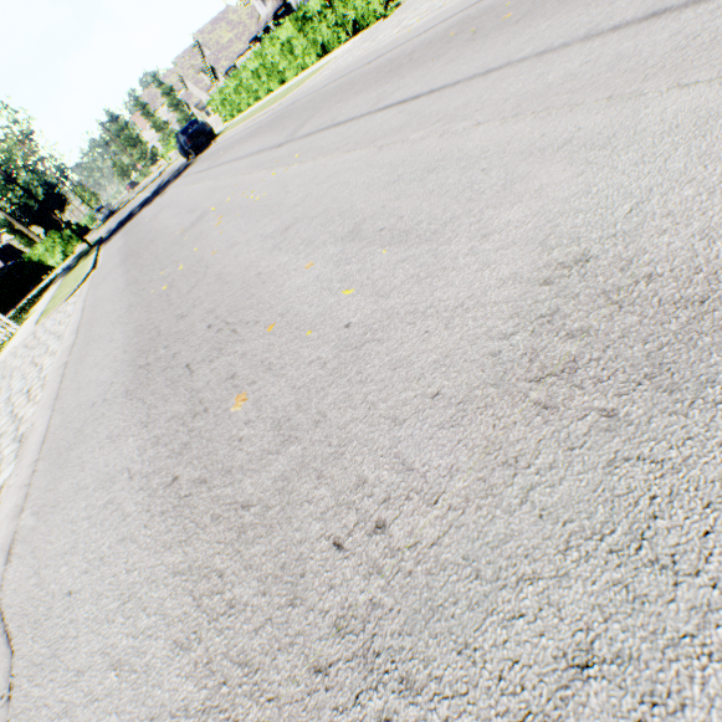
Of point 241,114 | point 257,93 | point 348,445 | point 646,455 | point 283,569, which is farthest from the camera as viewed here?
point 241,114

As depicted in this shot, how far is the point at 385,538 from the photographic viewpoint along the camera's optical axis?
128 centimetres

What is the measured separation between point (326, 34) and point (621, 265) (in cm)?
1811

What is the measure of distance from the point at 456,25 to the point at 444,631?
7374 mm

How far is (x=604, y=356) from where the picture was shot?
49.3 inches

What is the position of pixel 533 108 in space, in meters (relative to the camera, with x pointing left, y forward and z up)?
(-1.15, 2.63, 1.68)

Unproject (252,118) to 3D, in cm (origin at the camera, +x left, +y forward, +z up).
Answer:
(464, 1705, 1041)

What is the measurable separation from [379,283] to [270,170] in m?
5.54

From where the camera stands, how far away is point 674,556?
2.82 ft

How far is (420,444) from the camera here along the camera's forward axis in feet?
4.69

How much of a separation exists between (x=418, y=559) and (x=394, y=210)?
234 cm

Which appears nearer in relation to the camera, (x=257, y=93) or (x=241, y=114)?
(x=257, y=93)

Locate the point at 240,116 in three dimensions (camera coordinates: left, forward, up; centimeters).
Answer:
(773, 2548, 1571)

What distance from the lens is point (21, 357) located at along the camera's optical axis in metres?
8.87

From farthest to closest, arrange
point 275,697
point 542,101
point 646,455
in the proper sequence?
point 542,101, point 275,697, point 646,455

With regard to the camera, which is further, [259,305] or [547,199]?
[259,305]

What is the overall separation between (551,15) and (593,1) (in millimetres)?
477

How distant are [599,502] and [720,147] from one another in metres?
1.51

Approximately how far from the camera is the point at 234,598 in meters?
1.47

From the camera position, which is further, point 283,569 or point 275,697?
point 283,569

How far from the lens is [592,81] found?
7.95ft

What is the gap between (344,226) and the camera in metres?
3.14

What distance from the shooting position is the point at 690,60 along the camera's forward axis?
199 cm
